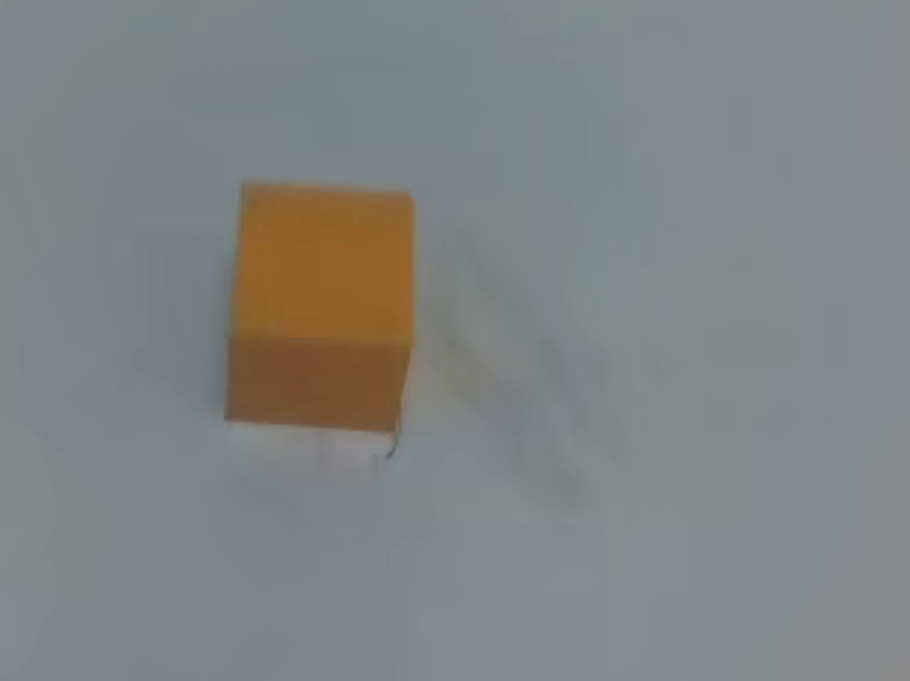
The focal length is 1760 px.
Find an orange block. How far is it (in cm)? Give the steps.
Position in the image: (321, 341)
Edges: (235, 301), (414, 314)
Size in the image = √((414 − 235)² + (314 − 301)²) = 179 px
Actual size ≈ 3.6 cm
Distance = focal length × actual size / size in the image = 1760 × 3.6 / 179 = 35.4 cm
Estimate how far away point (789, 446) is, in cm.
41.5
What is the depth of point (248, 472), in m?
0.403
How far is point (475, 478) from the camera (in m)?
0.406
